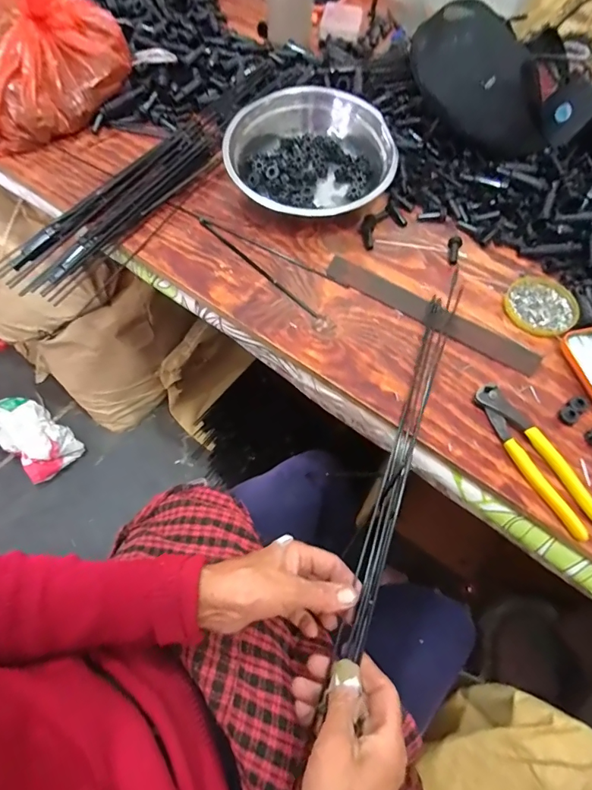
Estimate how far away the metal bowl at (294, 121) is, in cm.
57.5
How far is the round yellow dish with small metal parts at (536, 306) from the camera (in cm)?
52.4
